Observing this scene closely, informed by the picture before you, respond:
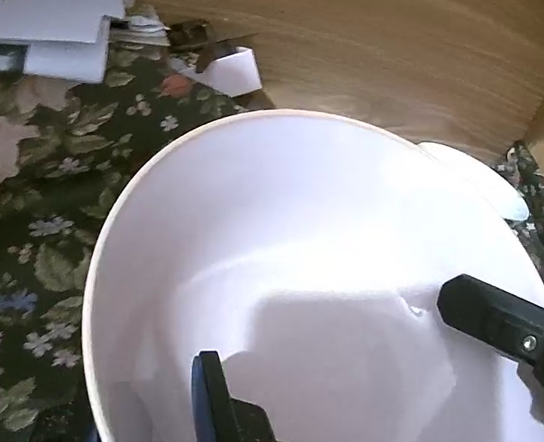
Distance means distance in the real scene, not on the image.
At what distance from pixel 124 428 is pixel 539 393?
137 mm

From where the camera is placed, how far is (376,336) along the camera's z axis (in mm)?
170

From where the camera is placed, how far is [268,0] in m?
0.383

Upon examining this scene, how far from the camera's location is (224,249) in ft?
0.511

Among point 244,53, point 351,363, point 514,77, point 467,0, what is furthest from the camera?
point 514,77

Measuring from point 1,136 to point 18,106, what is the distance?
2.0 cm

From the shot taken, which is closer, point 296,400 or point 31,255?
point 296,400

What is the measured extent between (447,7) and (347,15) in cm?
12.1

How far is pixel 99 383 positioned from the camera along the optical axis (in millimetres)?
86

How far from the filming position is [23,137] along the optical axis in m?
0.237

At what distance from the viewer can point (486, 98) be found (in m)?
0.526

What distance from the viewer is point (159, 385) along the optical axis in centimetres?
11.3

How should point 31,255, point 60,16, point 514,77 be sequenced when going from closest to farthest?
point 60,16
point 31,255
point 514,77

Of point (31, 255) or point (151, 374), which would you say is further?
point (31, 255)

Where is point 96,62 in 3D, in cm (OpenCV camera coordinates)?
(-8.3, -8.0, 20.8)

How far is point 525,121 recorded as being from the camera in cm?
56.6

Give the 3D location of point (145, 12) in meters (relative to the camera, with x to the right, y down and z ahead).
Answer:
(-0.082, -0.151, 0.299)

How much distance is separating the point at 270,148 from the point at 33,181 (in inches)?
7.29

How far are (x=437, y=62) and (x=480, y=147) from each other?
15.9 centimetres

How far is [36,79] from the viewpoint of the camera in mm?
227

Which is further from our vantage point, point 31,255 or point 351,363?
point 31,255

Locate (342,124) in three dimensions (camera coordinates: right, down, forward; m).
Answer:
(0.027, -0.035, 0.166)
